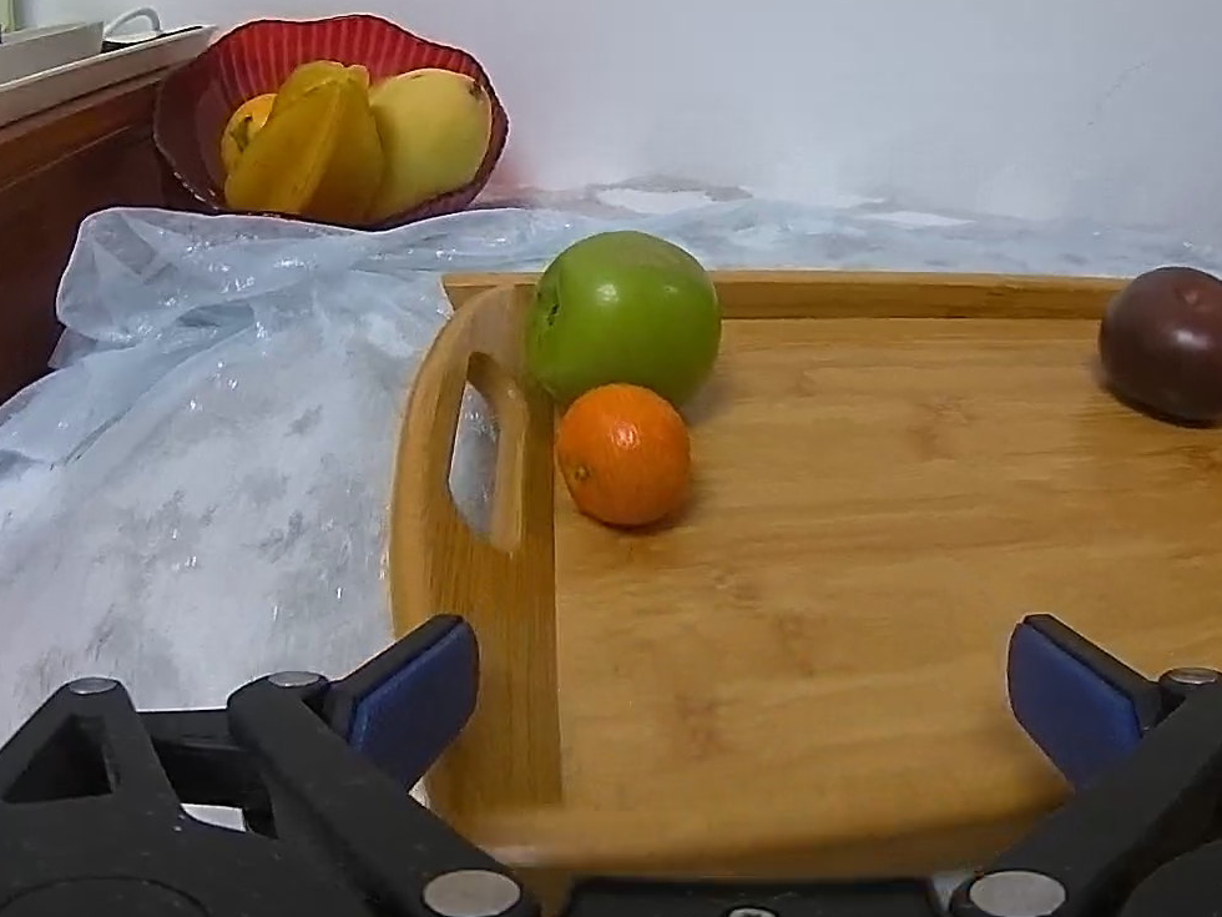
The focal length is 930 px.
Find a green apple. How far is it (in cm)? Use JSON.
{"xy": [626, 308], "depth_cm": 26.2}
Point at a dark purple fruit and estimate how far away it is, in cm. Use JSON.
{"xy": [1180, 337], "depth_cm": 30.2}
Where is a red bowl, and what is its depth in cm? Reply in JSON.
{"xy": [245, 60], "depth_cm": 51.1}
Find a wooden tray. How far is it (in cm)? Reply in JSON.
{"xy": [764, 685], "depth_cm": 19.7}
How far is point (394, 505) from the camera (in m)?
0.194
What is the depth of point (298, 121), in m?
0.410
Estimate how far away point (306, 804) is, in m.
0.070
